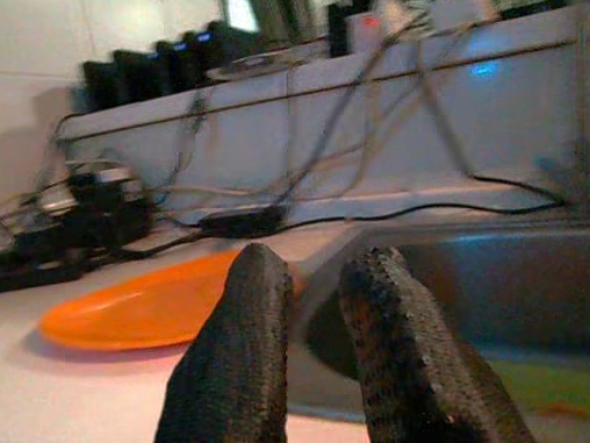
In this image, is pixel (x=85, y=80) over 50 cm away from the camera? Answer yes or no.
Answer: yes
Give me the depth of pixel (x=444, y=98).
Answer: The depth of pixel (x=444, y=98) is 61.5 cm.
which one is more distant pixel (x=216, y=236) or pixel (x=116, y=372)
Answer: Of pixel (x=216, y=236) and pixel (x=116, y=372), the more distant from the viewpoint is pixel (x=216, y=236).
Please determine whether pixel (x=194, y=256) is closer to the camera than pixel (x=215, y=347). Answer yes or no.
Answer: no
